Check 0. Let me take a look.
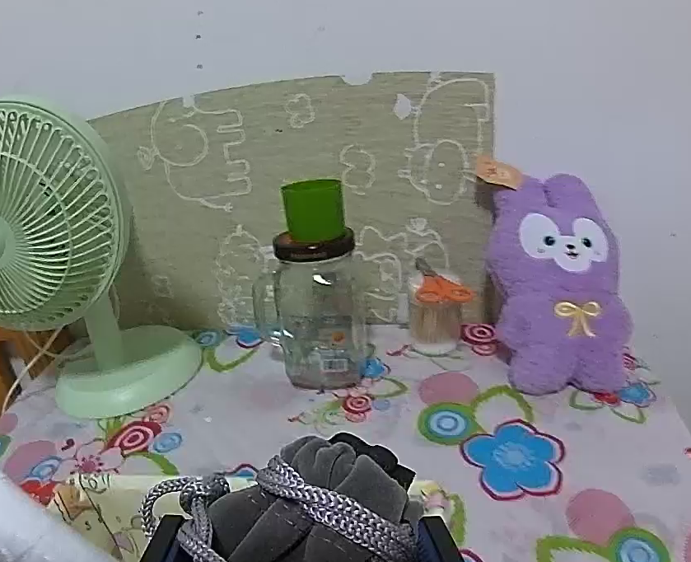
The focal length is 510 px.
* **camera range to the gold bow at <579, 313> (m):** 0.425
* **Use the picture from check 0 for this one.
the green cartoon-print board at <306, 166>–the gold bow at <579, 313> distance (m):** 0.314
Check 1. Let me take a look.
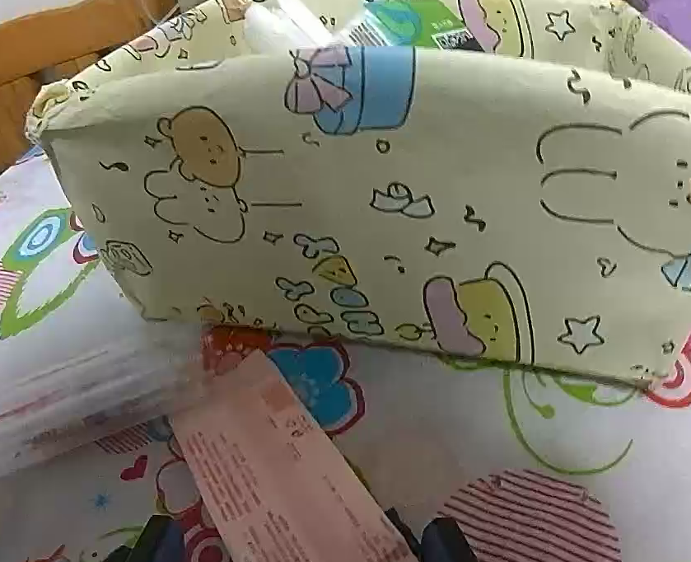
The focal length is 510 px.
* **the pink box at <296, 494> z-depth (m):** 0.120
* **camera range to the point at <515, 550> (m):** 0.113
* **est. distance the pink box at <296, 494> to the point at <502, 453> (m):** 0.061
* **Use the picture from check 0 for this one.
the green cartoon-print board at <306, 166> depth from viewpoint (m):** 0.545
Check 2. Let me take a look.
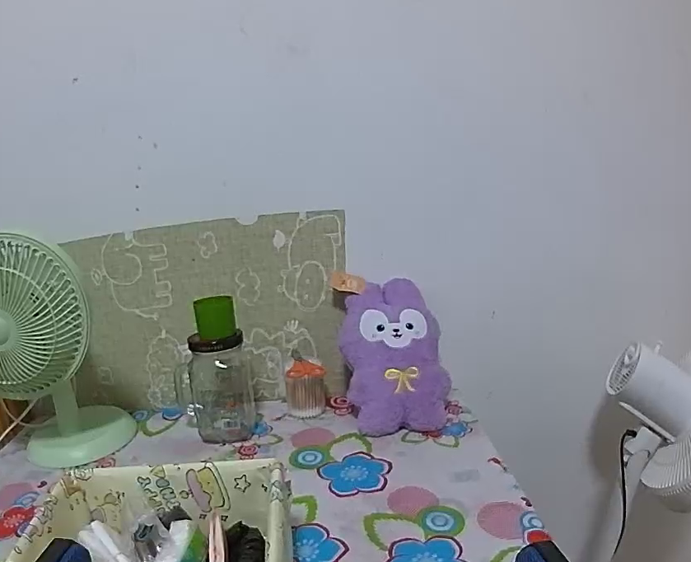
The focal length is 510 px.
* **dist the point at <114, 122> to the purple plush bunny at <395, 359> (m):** 0.539
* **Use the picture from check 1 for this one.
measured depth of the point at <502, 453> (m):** 0.136
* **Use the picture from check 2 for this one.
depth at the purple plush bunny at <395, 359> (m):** 0.651
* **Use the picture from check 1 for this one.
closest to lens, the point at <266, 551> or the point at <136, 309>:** point at <266, 551>
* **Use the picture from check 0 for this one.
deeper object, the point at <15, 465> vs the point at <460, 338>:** point at <460, 338>
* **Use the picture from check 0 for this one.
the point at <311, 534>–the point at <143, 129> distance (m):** 0.549
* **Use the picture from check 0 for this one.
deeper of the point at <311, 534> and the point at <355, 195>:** point at <355, 195>
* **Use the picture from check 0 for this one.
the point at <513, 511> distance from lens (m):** 0.311
